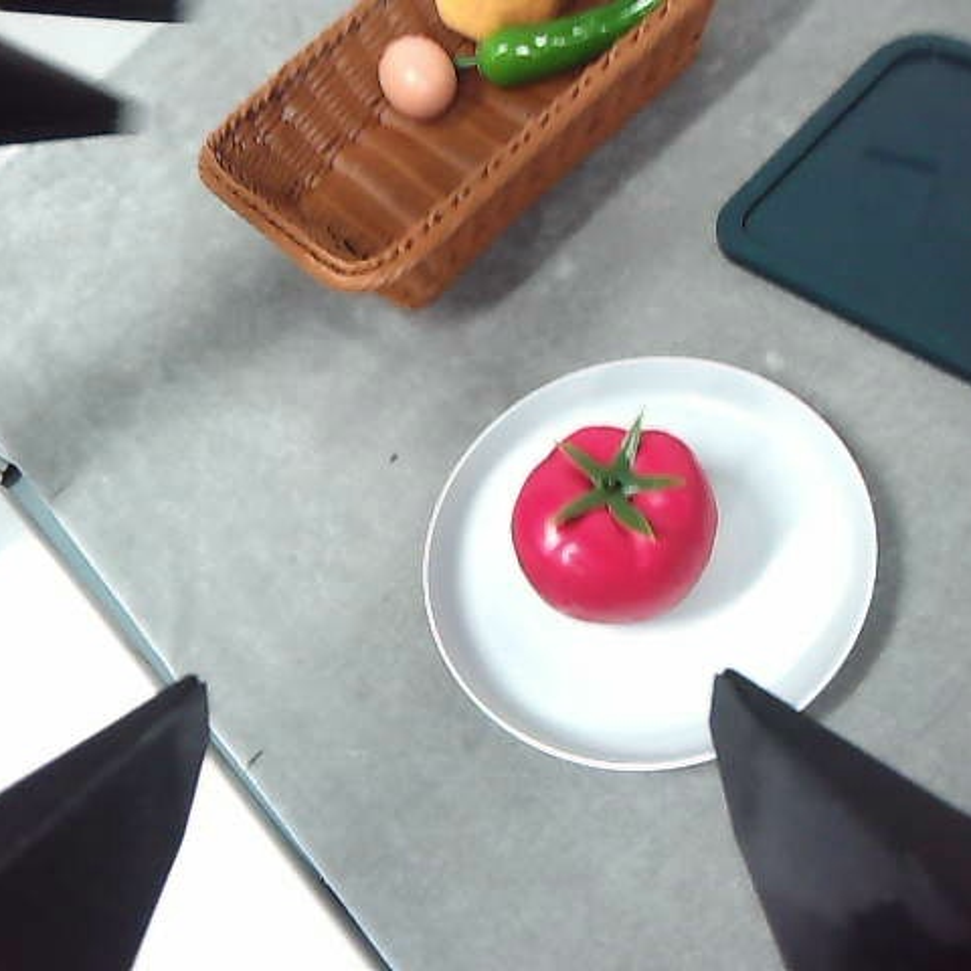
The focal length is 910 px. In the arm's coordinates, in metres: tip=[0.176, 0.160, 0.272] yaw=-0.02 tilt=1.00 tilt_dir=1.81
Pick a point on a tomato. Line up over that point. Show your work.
Tomato: pixel (615, 514)
Where the gripper would land: (716, 935)
Gap right in the image: about -0.009 m
Gap up in the image: about 0.136 m
Image right, in the arm's axes = (cos(yaw), sin(yaw)) = (cos(-0.02), sin(-0.02)) = (1.000, -0.020)
Image up, in the arm's axes = (-sin(yaw), cos(yaw)) = (0.020, 1.000)
Move = gap right * image right + gap up * image up = -0.009 * (1.000, -0.020) + 0.136 * (0.020, 1.000) = (-0.006, 0.136) m
Goal = tip + move = (0.176, 0.160) + (-0.006, 0.136) = (0.170, 0.296) m
Length of the move = sqrt((-0.006)^2 + 0.136^2) = 0.136 m
Lined up before the move (within 0.02 m)? 0.136 >= 0.02, so no
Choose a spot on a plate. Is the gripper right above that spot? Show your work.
Plate: pixel (607, 696)
Where the gripper would land: (716, 935)
Gap right in the image: about -0.029 m
Gap up in the image: about 0.087 m
Image right, in the arm's axes = (cos(yaw), sin(yaw)) = (cos(-0.02), sin(-0.02)) = (1.000, -0.020)
Image up, in the arm's axes = (-sin(yaw), cos(yaw)) = (0.020, 1.000)
Move = gap right * image right + gap up * image up = -0.029 * (1.000, -0.020) + 0.087 * (0.020, 1.000) = (-0.027, 0.088) m
Goal = tip + move = (0.176, 0.160) + (-0.027, 0.088) = (0.149, 0.248) m
Length of the move = sqrt((-0.027)^2 + 0.088^2) = 0.092 m
Lined up (within 0.02 m)? 0.092 >= 0.02, so no
